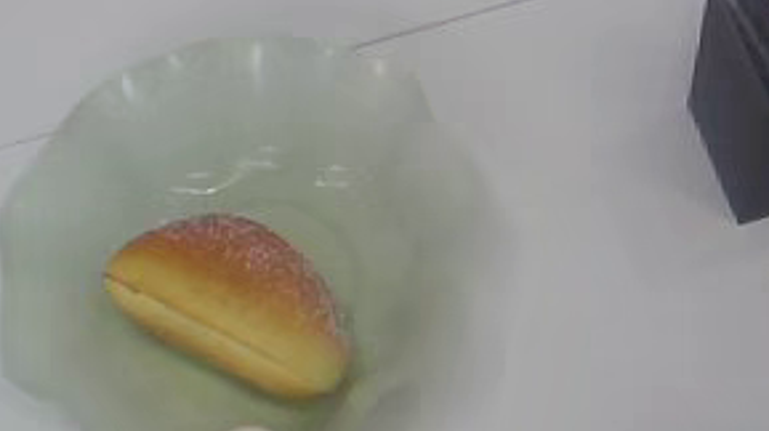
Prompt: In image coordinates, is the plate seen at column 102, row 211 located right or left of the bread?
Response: Left.

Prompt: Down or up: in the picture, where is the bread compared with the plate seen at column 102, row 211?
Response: Down.

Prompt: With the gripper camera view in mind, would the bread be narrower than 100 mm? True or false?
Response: True.

